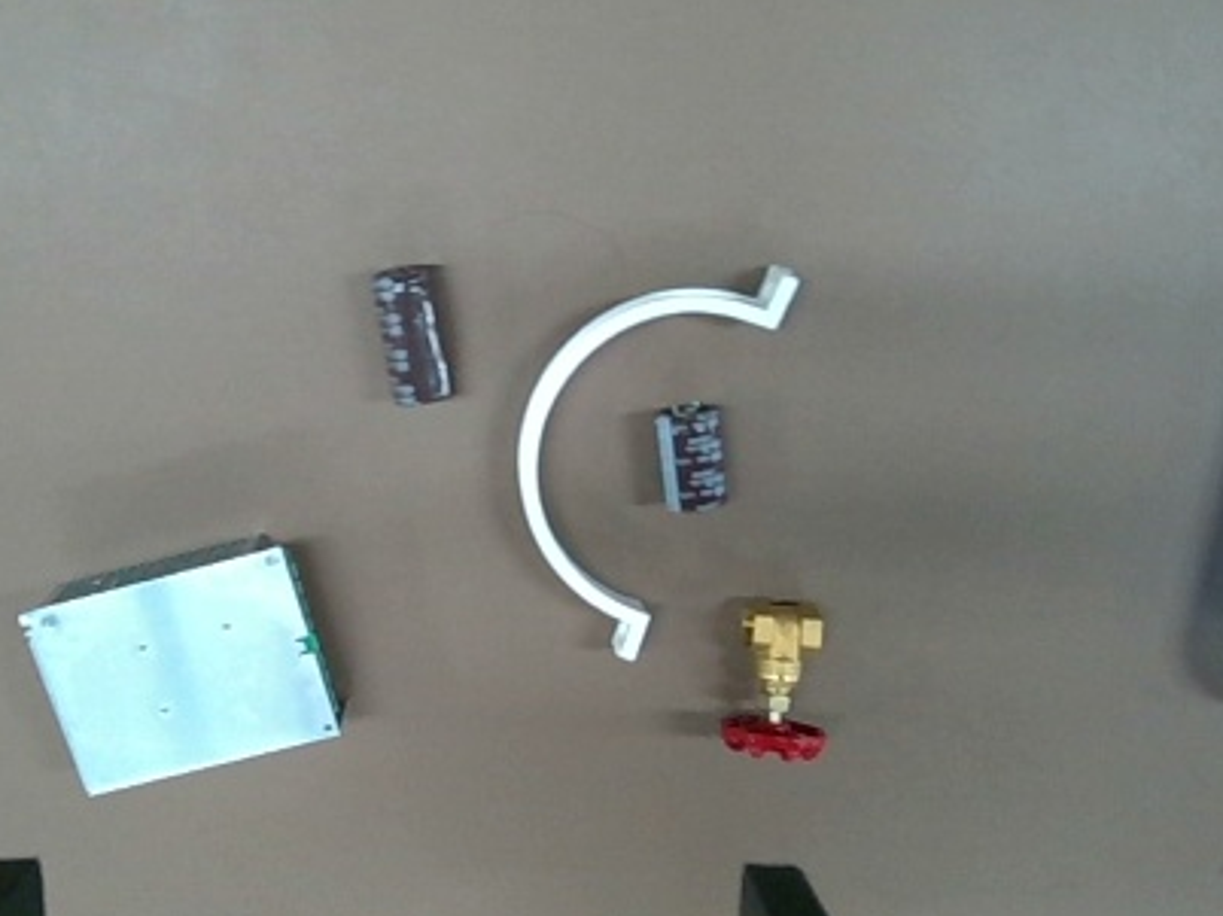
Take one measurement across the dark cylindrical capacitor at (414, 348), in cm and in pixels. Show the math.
True span ≈ 6.2 cm
Opposite edges: (404, 266), (421, 401)
Span in the image = sqrt((421 - 404)^2 + (401 - 266)^2) = 136 px
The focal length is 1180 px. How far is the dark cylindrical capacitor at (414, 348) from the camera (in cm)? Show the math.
Distance = focal length * true span / span in the image = 1180 * 6.2 / 136 = 53.8 cm
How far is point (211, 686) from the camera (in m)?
0.561
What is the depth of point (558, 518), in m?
0.583
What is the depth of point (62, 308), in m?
0.556
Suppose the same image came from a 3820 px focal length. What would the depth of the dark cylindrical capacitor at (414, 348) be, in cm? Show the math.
Distance = focal length * true span / span in the image = 3820 * 6.2 / 136 = 174.1 cm
